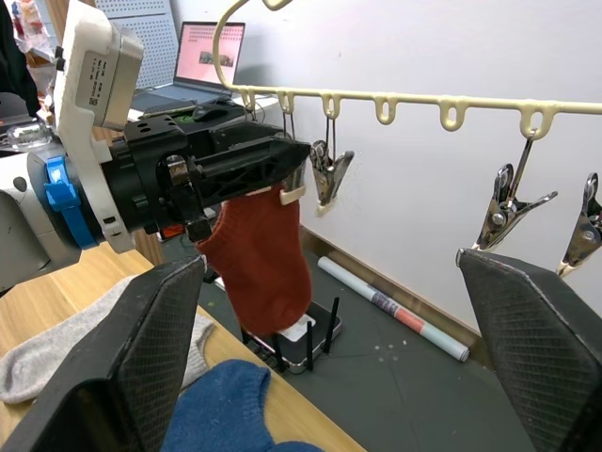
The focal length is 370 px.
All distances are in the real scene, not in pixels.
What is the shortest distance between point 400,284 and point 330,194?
103.3 centimetres

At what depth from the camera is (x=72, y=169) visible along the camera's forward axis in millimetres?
177

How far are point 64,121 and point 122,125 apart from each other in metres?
0.024

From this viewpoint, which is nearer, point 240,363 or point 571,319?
point 571,319

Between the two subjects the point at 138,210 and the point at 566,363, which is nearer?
the point at 566,363

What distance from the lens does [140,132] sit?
0.609 feet

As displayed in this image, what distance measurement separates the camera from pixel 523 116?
0.499 feet

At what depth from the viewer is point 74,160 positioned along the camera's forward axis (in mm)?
163

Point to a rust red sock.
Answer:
(259, 255)

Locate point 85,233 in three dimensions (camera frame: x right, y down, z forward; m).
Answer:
(-0.109, 0.005, 0.182)

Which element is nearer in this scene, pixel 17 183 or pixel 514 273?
pixel 514 273

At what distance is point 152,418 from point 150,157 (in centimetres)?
13.8

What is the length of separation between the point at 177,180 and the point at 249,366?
0.740 ft

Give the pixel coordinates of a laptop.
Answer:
[208, 52]

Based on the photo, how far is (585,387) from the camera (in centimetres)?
6.0

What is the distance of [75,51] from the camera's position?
141 mm

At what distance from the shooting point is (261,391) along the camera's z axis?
0.328 metres

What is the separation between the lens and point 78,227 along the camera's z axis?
0.179 metres

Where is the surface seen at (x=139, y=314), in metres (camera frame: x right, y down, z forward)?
(-0.030, 0.017, 0.068)
